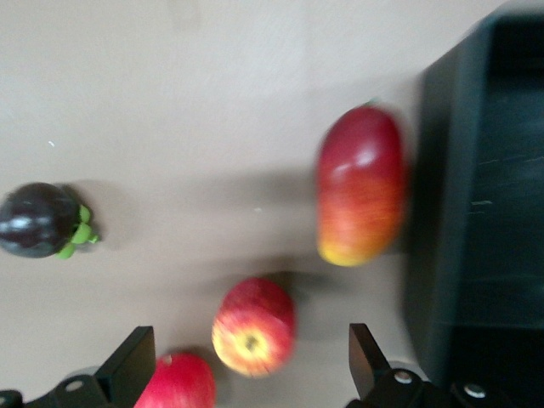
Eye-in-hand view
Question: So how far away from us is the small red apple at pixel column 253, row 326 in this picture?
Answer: 24.8 cm

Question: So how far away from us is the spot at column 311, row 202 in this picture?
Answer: 28.0 cm

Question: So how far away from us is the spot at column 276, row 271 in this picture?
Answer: 29.9 cm

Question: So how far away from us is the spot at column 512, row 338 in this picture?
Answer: 28.0 cm

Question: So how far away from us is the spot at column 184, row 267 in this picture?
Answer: 30.6 cm

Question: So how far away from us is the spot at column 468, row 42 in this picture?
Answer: 16.0 cm

